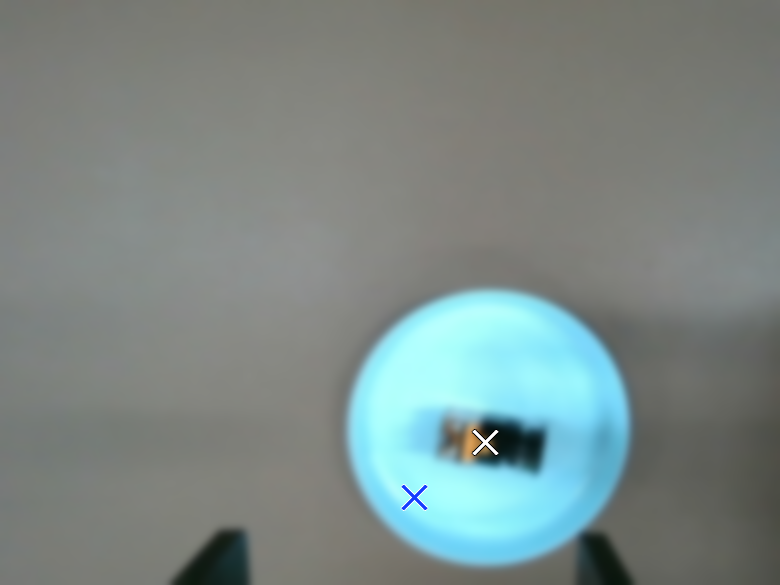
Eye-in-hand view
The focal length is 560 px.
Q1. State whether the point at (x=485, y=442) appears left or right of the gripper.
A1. Right

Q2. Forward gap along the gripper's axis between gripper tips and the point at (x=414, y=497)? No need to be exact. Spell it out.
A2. Two hundred twenty millimetres

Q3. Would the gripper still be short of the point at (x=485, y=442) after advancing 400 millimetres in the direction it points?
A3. No

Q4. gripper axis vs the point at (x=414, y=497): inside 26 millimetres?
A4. No

